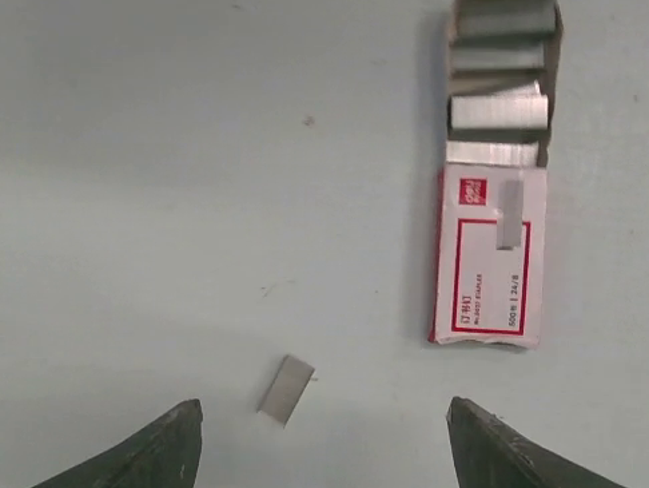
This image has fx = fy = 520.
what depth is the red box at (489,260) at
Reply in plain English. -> That's 18.9 cm.
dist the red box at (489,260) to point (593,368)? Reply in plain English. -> They're about 6.2 cm apart.
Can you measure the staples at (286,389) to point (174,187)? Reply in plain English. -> Around 9.5 cm, point to point.
